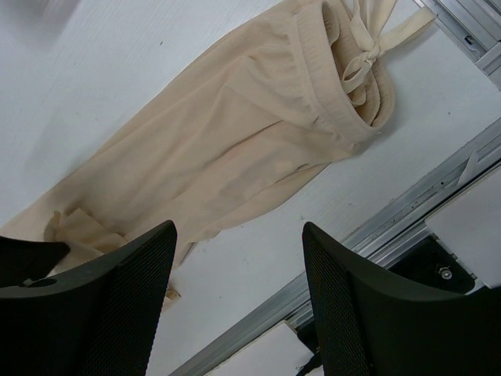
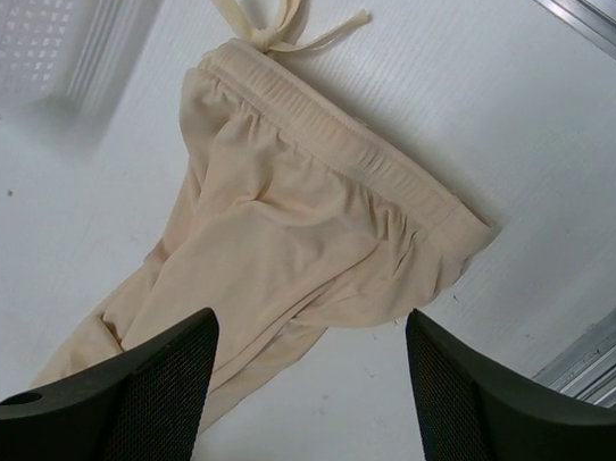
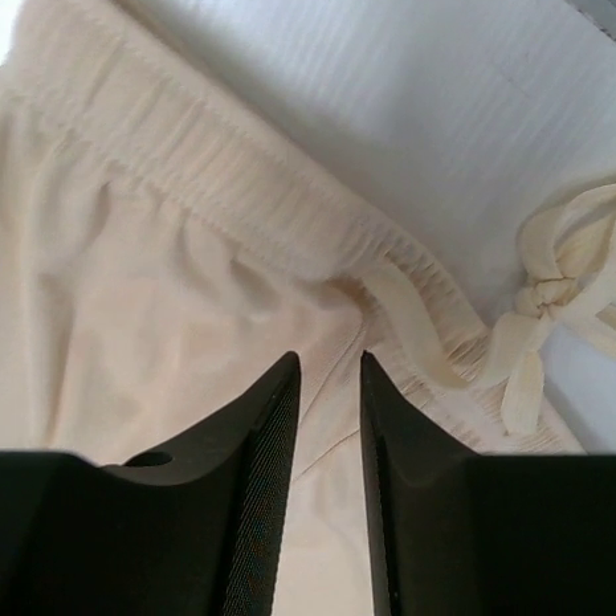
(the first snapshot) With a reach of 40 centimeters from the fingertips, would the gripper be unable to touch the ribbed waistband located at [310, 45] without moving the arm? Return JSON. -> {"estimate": false}
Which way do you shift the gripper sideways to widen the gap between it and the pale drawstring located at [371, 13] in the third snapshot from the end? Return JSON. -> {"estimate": "left"}
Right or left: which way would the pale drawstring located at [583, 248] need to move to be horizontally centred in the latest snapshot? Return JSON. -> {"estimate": "left"}
